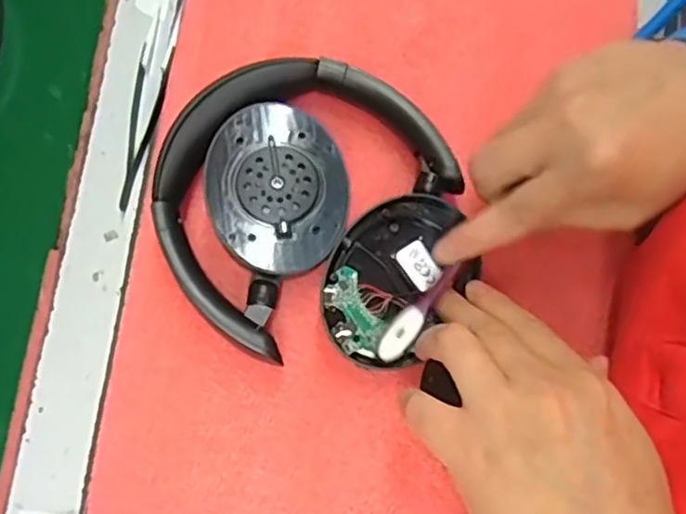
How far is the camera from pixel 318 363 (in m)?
0.34

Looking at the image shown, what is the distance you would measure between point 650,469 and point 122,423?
0.24 meters

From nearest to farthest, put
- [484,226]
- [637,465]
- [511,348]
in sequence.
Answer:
[637,465], [511,348], [484,226]

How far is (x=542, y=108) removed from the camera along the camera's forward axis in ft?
0.95

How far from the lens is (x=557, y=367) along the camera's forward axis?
0.26m

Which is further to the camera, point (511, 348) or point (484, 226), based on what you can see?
point (484, 226)

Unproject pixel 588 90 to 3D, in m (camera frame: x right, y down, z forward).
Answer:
(0.104, -0.070, 0.280)

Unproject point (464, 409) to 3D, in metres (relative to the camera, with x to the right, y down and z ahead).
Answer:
(0.047, 0.059, 0.255)

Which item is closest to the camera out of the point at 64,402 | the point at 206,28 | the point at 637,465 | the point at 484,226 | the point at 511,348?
the point at 637,465

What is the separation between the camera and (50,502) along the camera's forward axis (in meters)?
0.33

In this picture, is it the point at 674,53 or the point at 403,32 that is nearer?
the point at 674,53

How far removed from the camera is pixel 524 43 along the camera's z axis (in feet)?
1.26

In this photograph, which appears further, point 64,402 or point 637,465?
point 64,402

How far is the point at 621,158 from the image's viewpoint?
266 millimetres

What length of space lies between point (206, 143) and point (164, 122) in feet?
0.16

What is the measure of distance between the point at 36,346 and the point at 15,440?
4.8 centimetres

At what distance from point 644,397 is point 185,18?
310 millimetres

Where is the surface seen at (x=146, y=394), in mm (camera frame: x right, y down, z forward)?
(-99, 69, 332)

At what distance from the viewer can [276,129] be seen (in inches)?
13.20

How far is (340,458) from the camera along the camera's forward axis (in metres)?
0.33

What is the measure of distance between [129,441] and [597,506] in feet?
0.72

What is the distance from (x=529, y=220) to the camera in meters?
0.29

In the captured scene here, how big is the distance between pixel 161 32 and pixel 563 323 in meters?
0.28
